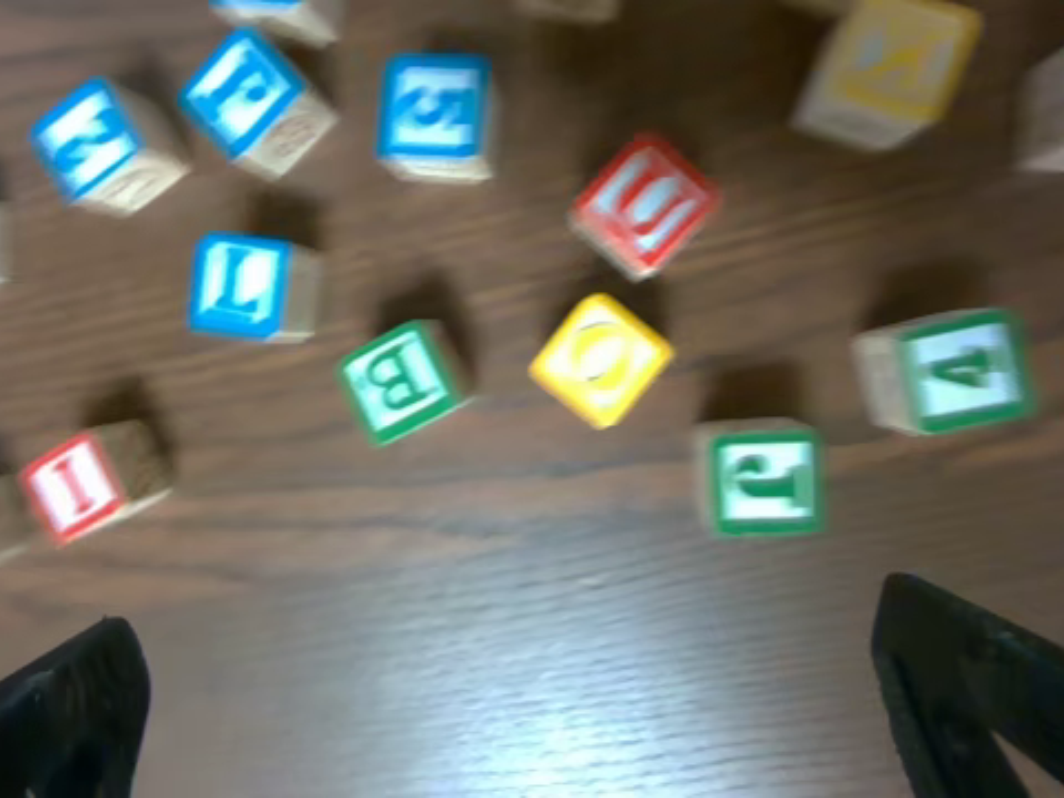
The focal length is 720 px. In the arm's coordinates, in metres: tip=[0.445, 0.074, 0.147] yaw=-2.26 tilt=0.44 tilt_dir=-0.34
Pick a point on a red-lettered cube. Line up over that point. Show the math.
Red-lettered cube: at (648, 202)
Going straight down, the gripper lands at: (559, 488)
Error right in the picture ≈ 0.028 m
Error up in the picture ≈ 0.089 m
Picture right, in the arm's axes = (cos(yaw), sin(yaw)) = (cos(-2.26), sin(-2.26)) = (-0.636, -0.772)
Picture up, in the arm's axes = (-sin(yaw), cos(yaw)) = (0.772, -0.636)
Move = error right × picture right + error up × picture up = 0.028 × (-0.636, -0.772) + 0.089 × (0.772, -0.636) = (0.051, -0.078) m
Target = tip + move = (0.445, 0.074) + (0.051, -0.078) = (0.496, -0.004) m
Distance to move = √(0.051² + (-0.078)²) = 0.093 m
Lined up before the move (within 0.02 m)? 0.093 ≥ 0.02, so no
